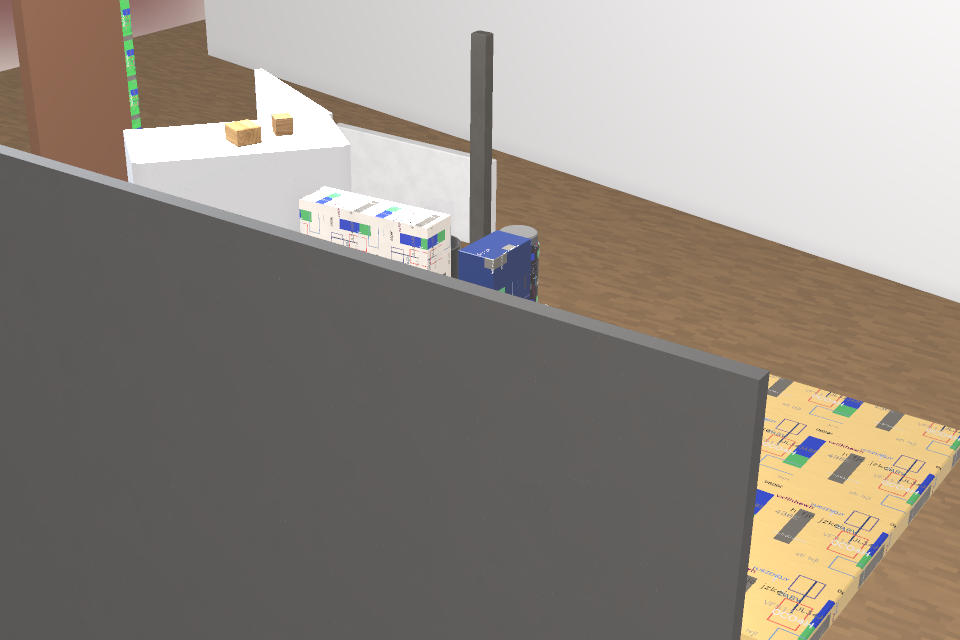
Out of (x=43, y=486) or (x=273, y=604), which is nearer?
(x=273, y=604)

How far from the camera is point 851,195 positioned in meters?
4.635

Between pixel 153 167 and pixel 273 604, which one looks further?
pixel 153 167

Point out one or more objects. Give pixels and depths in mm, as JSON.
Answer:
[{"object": "block", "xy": [243, 133], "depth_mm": 1942}]

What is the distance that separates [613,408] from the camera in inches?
47.36

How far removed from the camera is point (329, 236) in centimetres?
182.4

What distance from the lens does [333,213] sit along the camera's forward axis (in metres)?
1.806

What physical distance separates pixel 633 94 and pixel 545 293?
3.542ft

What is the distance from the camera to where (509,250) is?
1981mm

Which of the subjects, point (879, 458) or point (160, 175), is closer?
point (879, 458)

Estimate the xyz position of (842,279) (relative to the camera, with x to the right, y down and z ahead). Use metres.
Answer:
(1.198, -0.134, 4.623)

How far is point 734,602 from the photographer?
1.199m

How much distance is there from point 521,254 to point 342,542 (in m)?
0.657

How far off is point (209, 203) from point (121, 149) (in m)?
2.457

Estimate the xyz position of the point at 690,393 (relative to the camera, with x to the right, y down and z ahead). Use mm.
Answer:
(173, 60, 1150)

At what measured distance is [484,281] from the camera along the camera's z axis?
1.973 meters

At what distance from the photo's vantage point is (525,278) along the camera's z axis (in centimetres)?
203.6

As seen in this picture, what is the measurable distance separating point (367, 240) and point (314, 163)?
217 millimetres
